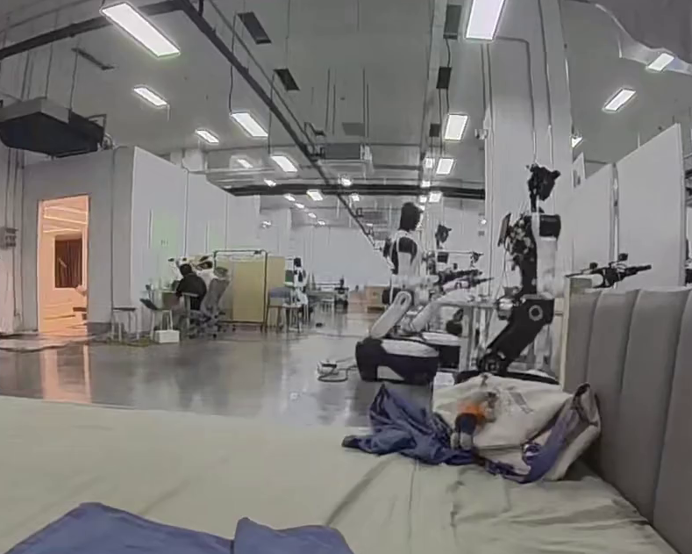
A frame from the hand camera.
the point at x=608, y=151 observed depth	7.1 metres
measured depth of the point at x=348, y=391	4.0 metres
the point at x=416, y=361 distance to camera	4.2 metres
the point at x=185, y=1 observed depth	4.4 metres
